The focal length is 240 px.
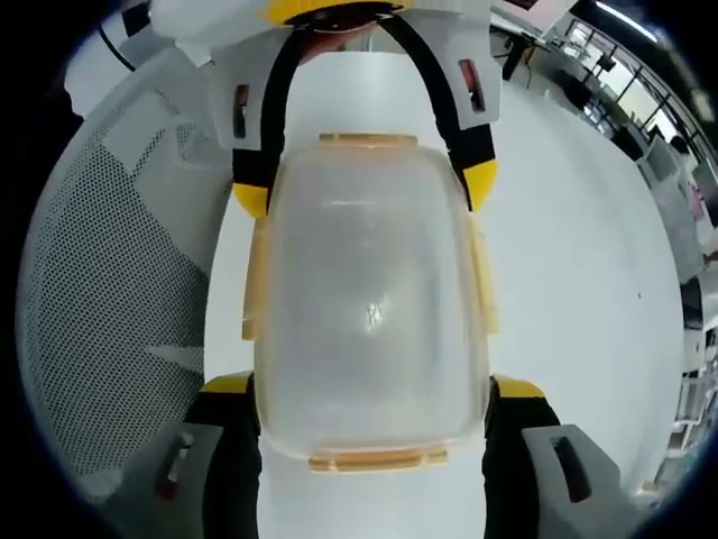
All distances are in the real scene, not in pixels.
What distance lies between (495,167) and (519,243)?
12.9cm

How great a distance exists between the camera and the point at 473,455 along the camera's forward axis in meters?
0.139

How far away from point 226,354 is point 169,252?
0.361 ft

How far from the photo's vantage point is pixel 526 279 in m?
0.189

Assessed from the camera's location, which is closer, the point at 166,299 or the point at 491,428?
the point at 491,428

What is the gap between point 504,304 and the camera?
7.08 inches

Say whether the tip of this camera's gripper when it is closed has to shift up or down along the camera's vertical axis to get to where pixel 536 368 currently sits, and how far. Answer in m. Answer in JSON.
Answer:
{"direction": "down", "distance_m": 0.032}

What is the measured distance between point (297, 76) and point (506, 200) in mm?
363

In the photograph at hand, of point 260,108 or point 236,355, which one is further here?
point 236,355

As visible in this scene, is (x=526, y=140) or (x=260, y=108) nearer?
(x=260, y=108)

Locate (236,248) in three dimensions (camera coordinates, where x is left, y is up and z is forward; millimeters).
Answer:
(114, 21, 183)

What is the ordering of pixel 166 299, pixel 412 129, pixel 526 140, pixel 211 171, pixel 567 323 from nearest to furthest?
pixel 166 299 < pixel 567 323 < pixel 211 171 < pixel 412 129 < pixel 526 140

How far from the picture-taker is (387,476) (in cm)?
13.3

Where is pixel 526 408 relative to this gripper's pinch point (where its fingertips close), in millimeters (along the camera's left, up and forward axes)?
(-47, 6, -65)

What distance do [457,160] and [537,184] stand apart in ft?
0.718

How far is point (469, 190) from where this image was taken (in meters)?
0.118

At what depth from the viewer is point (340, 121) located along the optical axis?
23.6cm

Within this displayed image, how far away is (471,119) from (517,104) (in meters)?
0.413

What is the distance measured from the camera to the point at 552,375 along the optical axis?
0.161 meters

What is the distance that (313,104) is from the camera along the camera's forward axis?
24.7cm

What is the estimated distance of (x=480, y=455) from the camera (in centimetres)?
13.9

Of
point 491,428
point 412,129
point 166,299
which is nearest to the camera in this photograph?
point 491,428

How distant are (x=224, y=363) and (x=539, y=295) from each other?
0.930 feet

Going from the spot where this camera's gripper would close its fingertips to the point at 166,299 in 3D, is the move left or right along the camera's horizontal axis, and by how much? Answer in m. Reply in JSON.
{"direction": "left", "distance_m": 0.193}

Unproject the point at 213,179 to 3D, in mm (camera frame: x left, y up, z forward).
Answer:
(166, 101, 202)

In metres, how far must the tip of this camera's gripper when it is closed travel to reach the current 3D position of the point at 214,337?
0.139

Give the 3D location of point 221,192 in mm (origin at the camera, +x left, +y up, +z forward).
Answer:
(158, 87, 211)
